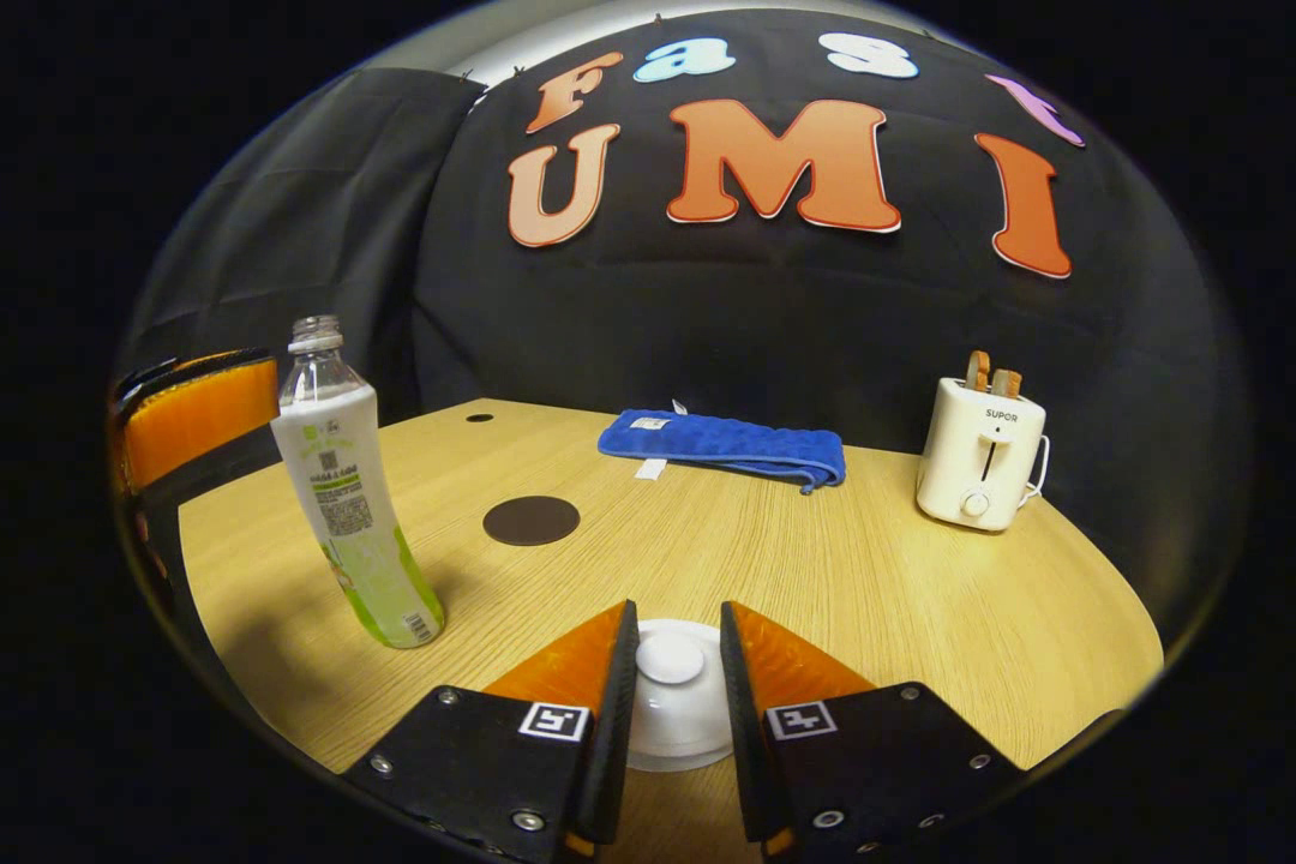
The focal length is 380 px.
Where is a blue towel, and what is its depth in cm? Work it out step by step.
Pixel: (721, 442)
Opposite edges: (602, 436), (844, 465)
Apparent span = sqrt((844 - 602)^2 + (465 - 436)^2) = 244 px
Physical span: about 33.2 cm
Distance = focal length * physical span / apparent span = 380 * 33.2 / 244 = 51.7 cm
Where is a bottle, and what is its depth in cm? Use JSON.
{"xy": [369, 580], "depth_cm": 13.3}
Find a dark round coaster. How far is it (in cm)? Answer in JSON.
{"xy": [534, 520], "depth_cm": 32.8}
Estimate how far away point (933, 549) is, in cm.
27.7
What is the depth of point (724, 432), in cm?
53.7
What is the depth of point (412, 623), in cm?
15.4
